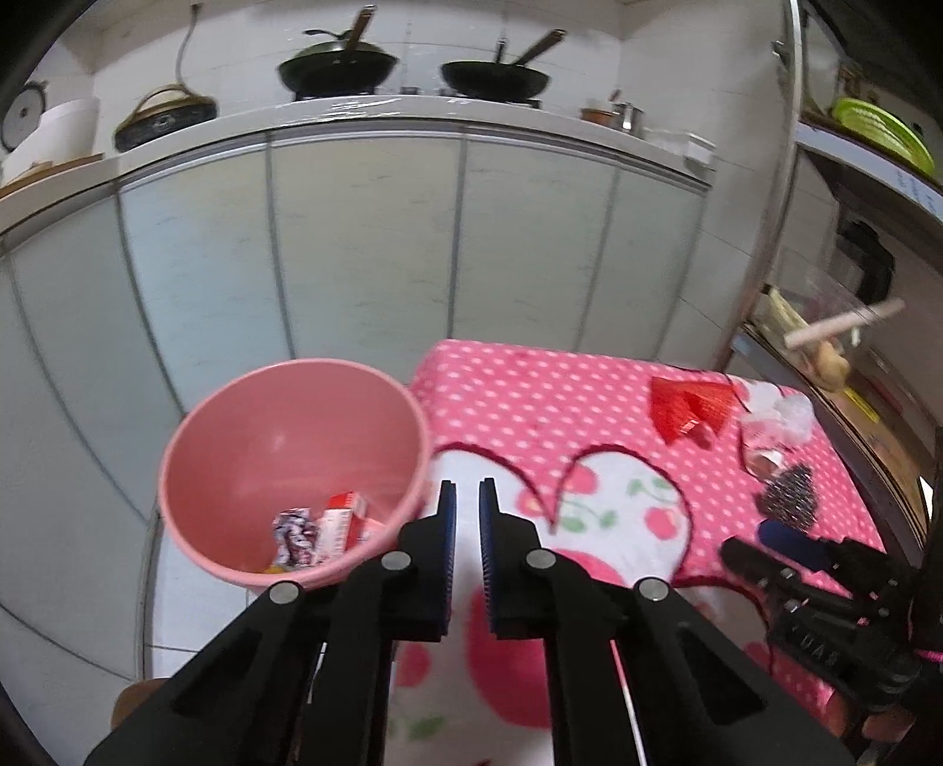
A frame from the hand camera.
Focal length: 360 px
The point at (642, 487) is 0 centimeters above the tabletop.
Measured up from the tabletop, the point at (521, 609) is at 12 centimeters.
